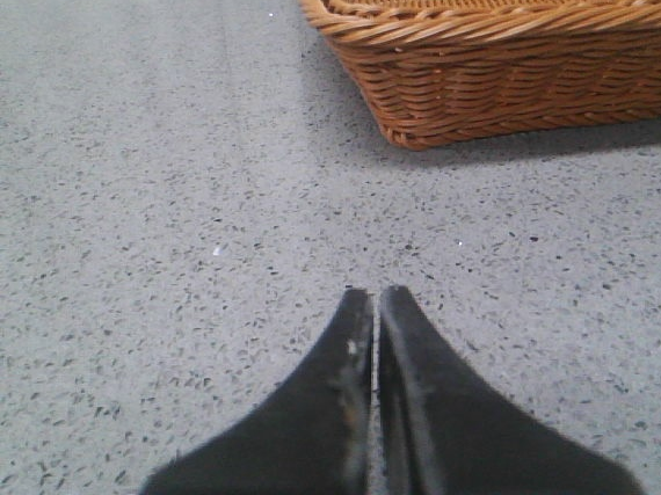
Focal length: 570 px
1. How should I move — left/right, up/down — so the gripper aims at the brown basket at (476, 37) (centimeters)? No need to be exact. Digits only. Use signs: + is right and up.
4, 5
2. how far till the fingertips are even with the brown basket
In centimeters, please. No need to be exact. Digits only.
11
